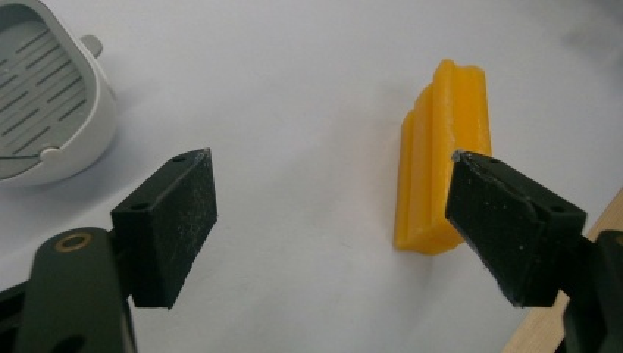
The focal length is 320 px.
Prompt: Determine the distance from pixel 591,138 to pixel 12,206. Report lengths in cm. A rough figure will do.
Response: Approximately 44cm.

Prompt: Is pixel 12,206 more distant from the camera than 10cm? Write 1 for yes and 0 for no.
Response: 1

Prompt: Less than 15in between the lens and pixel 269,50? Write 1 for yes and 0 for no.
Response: 1

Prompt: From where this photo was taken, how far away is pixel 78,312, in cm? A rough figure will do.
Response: The camera is 5cm from pixel 78,312.

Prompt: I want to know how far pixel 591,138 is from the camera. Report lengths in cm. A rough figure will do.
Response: Looks like 28cm.

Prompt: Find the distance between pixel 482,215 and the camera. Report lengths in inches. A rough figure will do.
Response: Maybe 4in.

